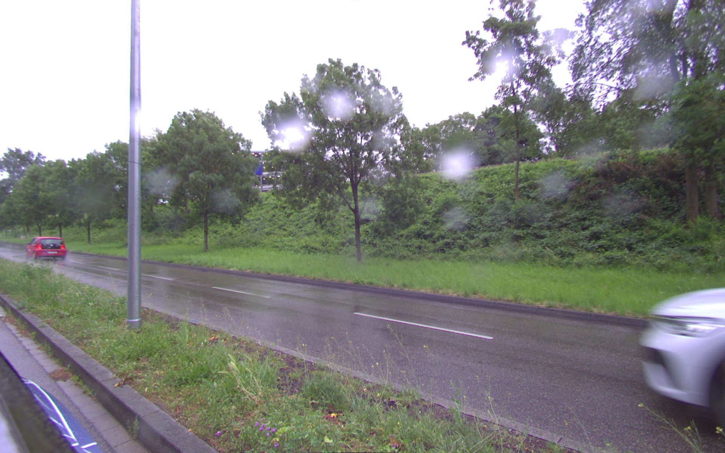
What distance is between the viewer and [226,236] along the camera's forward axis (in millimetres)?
32896

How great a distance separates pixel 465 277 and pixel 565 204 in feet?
32.4

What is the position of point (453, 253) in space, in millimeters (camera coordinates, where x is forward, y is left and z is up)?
(17663, -4527, -1277)

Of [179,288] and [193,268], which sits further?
[193,268]

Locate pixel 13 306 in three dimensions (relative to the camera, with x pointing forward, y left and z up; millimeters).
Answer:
(6932, 6327, -1459)

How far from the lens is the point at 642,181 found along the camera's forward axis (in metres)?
17.2

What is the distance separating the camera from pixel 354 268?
49.4ft

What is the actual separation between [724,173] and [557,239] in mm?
5693

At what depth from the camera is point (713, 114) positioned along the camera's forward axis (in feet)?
28.8

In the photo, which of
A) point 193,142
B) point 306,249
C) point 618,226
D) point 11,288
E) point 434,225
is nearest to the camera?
point 11,288

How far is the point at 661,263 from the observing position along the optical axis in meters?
12.2

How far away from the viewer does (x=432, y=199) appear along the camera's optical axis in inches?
959

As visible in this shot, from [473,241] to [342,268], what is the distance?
725 cm

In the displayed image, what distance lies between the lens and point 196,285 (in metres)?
12.7

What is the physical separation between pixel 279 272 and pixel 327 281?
9.23 ft

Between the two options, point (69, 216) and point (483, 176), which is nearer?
point (483, 176)

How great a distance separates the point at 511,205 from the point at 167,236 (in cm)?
3789

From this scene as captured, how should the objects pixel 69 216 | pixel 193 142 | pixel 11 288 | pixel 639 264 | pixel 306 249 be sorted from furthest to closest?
1. pixel 69 216
2. pixel 193 142
3. pixel 306 249
4. pixel 639 264
5. pixel 11 288

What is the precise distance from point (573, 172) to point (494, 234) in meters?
7.25

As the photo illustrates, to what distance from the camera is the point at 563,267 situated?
45.9ft

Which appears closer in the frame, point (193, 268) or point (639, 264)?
point (639, 264)

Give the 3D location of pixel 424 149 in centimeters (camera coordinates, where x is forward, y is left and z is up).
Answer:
(1675, -302, 328)

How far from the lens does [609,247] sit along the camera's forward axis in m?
14.3
